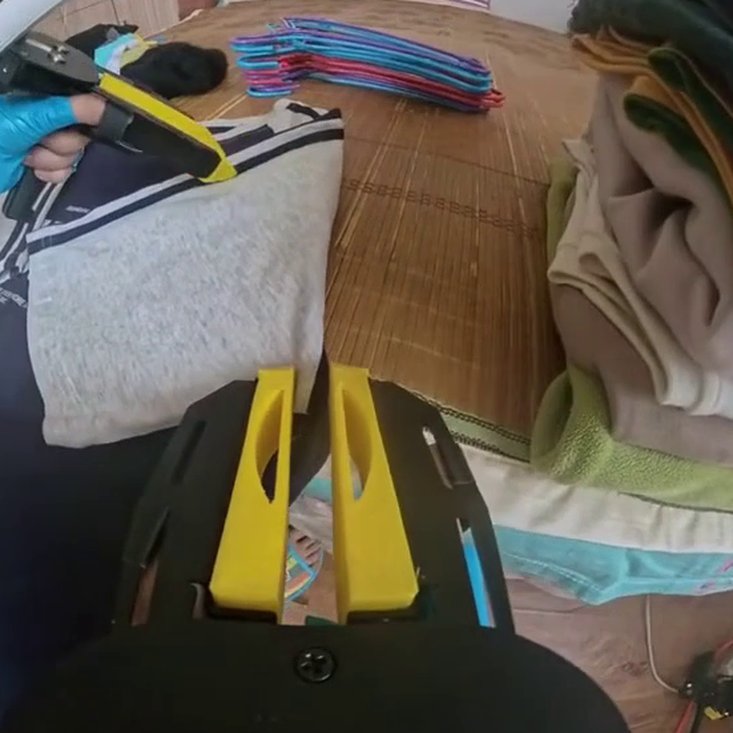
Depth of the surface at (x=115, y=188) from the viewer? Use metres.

0.400

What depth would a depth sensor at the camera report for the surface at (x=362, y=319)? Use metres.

0.326

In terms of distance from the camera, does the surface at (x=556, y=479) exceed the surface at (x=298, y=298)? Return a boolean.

false

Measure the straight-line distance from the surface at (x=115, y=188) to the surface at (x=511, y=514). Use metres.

0.596

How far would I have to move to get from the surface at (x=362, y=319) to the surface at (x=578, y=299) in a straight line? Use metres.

0.189

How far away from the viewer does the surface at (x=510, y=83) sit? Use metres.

0.800

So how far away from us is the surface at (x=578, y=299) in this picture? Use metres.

0.290

